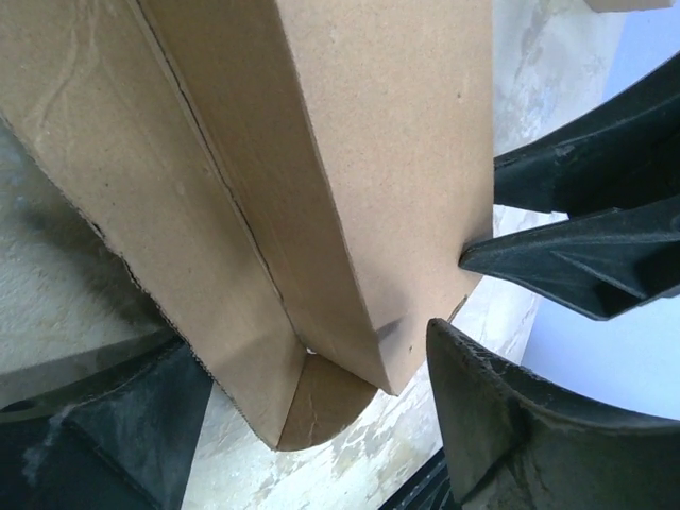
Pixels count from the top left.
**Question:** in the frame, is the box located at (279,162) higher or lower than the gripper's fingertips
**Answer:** higher

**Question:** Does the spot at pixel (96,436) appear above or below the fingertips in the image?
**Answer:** below

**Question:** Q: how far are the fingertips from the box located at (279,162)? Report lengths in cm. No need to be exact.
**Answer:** 7

